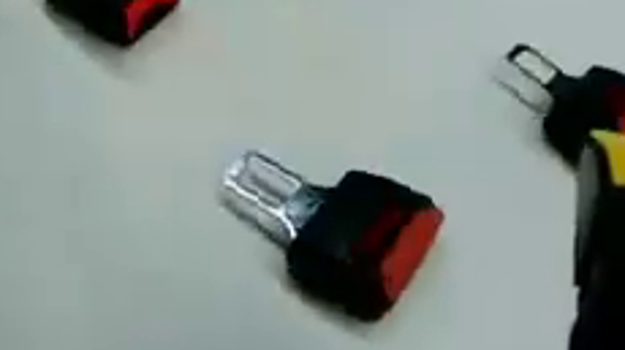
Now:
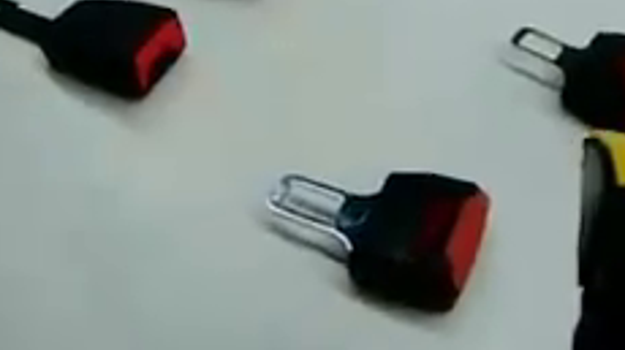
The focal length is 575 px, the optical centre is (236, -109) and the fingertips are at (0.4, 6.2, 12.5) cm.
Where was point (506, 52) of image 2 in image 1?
[499, 68]
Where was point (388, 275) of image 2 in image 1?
[326, 274]
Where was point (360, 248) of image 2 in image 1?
[303, 240]
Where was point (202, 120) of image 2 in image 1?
[187, 78]
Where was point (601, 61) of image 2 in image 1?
[594, 94]
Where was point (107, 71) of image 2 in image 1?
[98, 14]
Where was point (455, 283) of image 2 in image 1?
[388, 294]
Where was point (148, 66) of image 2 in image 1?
[139, 15]
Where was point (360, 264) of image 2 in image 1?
[299, 258]
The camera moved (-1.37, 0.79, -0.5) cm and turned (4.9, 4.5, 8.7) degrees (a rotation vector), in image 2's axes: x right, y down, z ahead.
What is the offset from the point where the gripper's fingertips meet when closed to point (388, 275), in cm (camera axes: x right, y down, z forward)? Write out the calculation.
In image 1: (326, 274)
Lens distortion: too large to triangulate
Estimated depth: about 16.6 cm
Right of the camera: about 5.4 cm
Down from the camera: about 13.7 cm
From the fingertips = (right, down, depth) - fingertips = (5.4, 13.7, 16.6) - (0.4, 6.2, 12.5) = (5.0, 7.5, 4.1) cm
Between the fingers? no
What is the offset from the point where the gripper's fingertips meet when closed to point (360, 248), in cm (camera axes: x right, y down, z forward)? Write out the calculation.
In image 1: (303, 240)
Lens distortion: too large to triangulate
Estimated depth: about 17.5 cm
Right of the camera: about 4.5 cm
Down from the camera: about 12.9 cm
From the fingertips = (right, down, depth) - fingertips = (4.5, 12.9, 17.5) - (0.4, 6.2, 12.5) = (4.1, 6.7, 5.0) cm
Between the fingers? no
